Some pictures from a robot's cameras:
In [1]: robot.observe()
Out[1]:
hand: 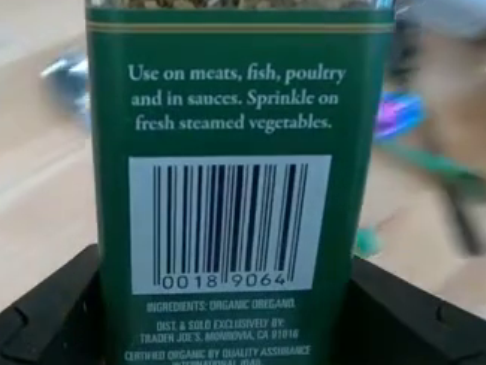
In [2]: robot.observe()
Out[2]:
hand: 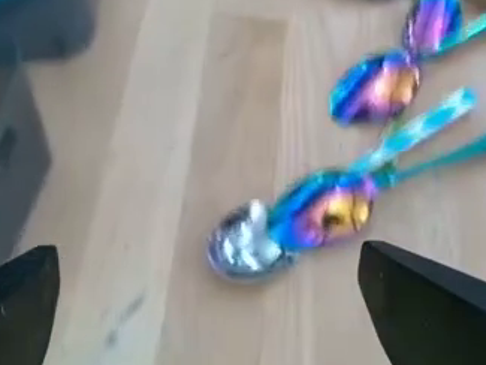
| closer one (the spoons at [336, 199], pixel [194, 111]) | the spoons at [336, 199] |
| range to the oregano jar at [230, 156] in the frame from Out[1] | 6.9 cm |
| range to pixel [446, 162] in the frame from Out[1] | 33.6 cm |
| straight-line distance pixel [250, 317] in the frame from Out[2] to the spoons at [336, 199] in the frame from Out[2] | 7.0 cm |
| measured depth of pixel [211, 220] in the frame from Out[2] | 25.6 cm |
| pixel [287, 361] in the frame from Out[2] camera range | 22.8 cm |
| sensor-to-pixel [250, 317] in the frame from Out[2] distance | 23.5 cm |
